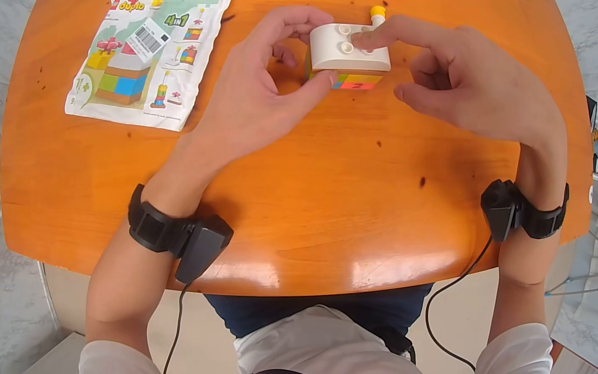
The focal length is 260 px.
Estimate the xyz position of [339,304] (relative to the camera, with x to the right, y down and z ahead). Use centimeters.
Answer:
(7.2, 20.7, 42.5)

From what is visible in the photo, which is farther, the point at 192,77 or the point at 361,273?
the point at 361,273

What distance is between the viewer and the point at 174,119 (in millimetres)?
227

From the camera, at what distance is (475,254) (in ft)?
0.875

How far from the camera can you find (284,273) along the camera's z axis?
25.4cm

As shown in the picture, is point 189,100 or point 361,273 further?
point 361,273

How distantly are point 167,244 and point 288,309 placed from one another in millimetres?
287

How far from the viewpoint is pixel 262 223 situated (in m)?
0.251

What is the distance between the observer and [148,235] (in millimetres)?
186

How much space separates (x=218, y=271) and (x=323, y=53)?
225 millimetres

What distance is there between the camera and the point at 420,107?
160 millimetres

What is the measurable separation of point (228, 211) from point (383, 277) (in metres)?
0.177

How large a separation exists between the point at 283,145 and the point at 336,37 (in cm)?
11.4

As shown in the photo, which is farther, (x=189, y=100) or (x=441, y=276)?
(x=441, y=276)

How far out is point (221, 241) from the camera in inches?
8.31

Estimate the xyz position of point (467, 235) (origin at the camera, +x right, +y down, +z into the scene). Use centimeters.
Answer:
(20.4, 5.9, 26.4)

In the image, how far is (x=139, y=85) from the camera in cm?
21.5

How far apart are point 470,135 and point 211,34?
0.315m

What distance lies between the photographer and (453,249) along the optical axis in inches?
10.40

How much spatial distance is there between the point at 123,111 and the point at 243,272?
20.7cm

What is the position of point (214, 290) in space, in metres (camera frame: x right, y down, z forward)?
(-0.088, 0.109, 0.250)
